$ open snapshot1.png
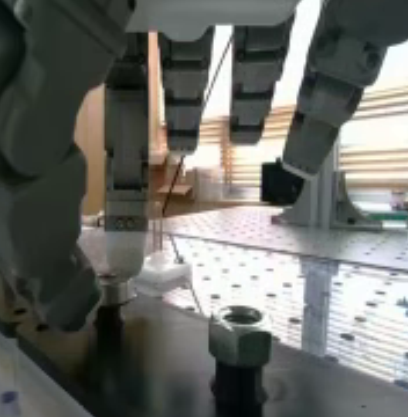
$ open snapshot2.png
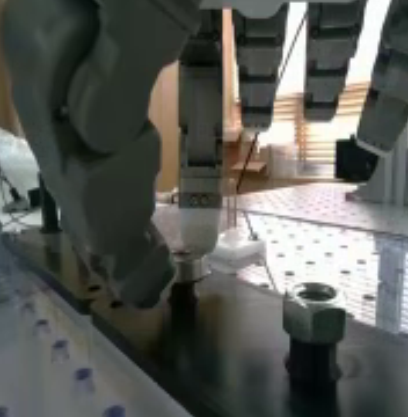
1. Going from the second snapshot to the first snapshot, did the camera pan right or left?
right
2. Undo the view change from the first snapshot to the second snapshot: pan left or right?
right
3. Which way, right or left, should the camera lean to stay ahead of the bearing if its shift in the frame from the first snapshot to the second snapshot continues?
right
